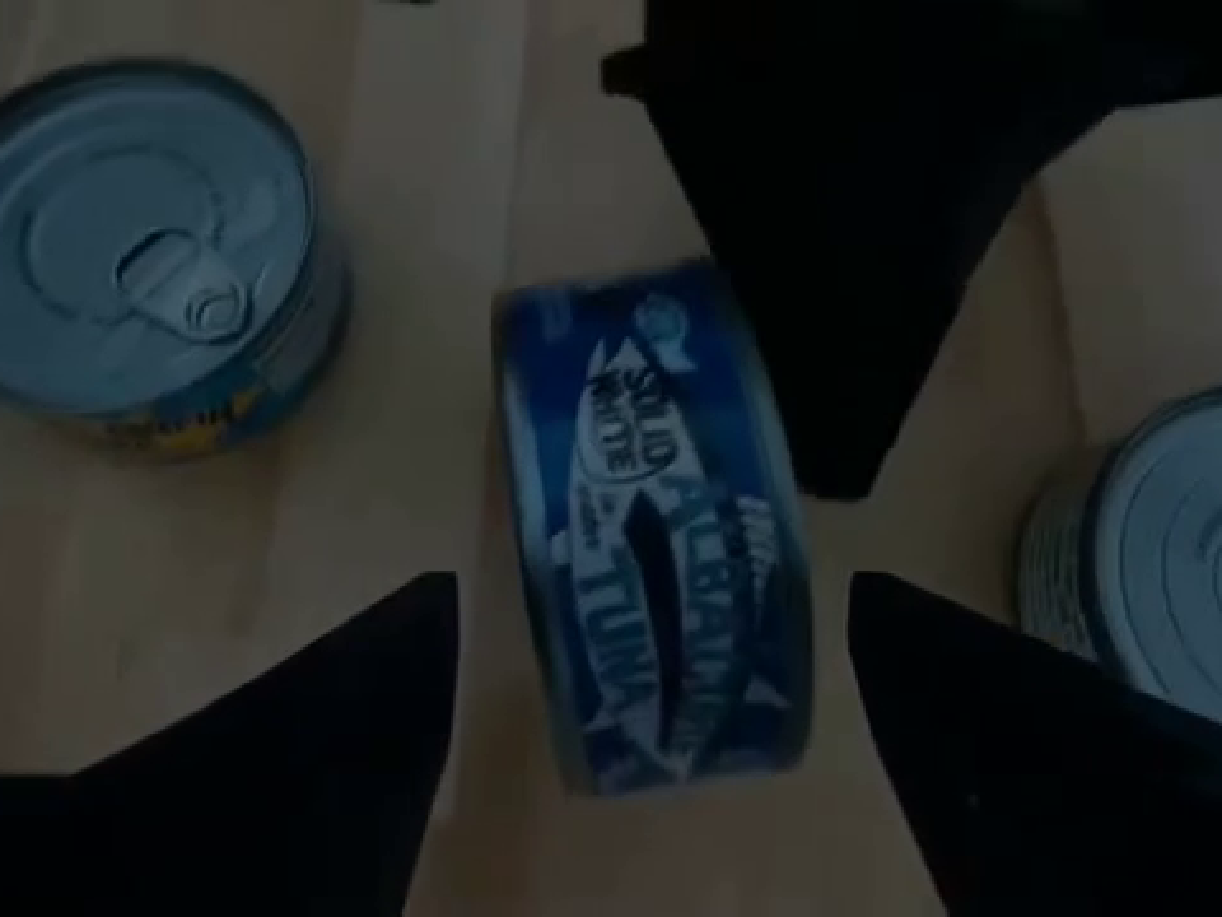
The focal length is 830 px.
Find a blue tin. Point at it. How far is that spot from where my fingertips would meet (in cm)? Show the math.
Where the fingertips would meet: pixel (652, 604), depth ≈ 10.9 cm
Blue tin: pixel (665, 574), depth ≈ 10.5 cm
Forward = object depth − fingertip depth = 10.5 − 10.9 = -0.4 cm
Right of the fingertips ≈ 0.1 cm
Down from the fingertips ≈ -0.5 cm
Straight-line distance = √(forward² + right² + down²) = √((-0.4)² + 0.1² + (-0.5)²) = 0.6 cm
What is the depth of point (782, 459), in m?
0.107
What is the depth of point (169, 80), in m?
0.179
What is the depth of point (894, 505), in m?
0.186
